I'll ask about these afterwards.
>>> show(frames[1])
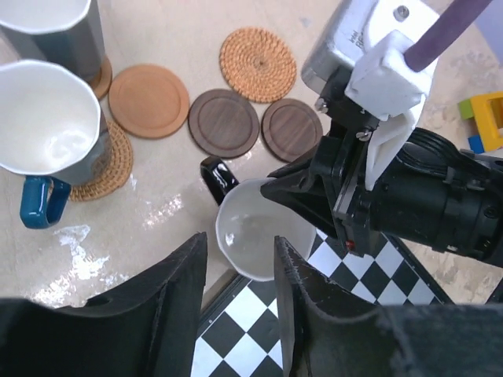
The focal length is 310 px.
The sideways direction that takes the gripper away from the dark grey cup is right.
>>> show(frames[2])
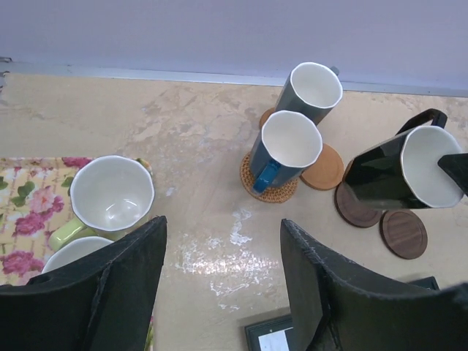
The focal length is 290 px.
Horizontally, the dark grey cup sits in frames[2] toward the right.
